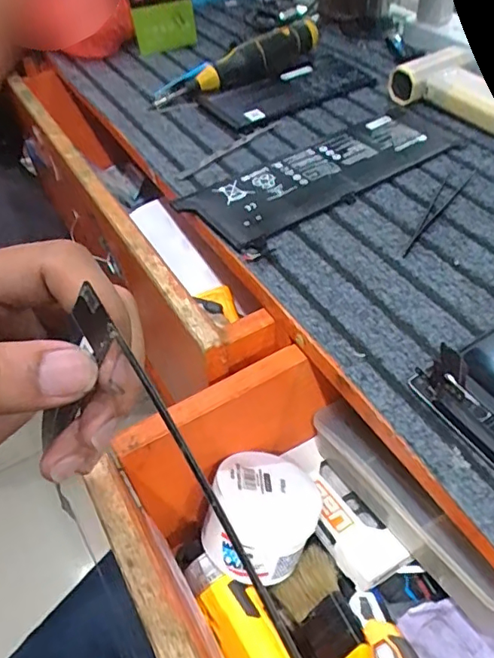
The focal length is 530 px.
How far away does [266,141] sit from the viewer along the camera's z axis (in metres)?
0.518

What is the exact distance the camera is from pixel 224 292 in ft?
1.693

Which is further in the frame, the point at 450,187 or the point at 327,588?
the point at 450,187

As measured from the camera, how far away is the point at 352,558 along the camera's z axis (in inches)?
14.75

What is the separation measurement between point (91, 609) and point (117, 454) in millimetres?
202

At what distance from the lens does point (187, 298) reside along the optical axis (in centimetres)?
37.6

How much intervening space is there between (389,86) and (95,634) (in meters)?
0.589

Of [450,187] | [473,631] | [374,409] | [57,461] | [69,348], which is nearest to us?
[69,348]

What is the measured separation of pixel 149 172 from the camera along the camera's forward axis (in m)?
0.513

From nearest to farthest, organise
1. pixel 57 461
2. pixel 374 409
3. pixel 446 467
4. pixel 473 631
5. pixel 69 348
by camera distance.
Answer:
pixel 69 348 → pixel 57 461 → pixel 446 467 → pixel 374 409 → pixel 473 631

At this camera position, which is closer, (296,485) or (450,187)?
(296,485)

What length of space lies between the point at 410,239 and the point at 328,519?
0.221 m

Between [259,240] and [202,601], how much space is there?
26.0cm

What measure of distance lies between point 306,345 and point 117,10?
0.816 meters

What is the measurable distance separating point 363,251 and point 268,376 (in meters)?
0.125

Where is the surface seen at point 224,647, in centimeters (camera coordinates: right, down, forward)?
(-1.5, 20.5, 33.8)

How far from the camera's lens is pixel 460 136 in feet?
1.648

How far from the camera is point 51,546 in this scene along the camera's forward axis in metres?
1.031

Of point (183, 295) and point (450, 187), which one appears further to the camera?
point (450, 187)

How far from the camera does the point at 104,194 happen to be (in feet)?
1.585

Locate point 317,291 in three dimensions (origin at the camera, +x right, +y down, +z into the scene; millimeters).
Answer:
(50, -27, 374)

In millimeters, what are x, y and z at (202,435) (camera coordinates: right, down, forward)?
(-30, 73, 361)

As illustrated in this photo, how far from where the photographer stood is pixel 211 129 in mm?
542
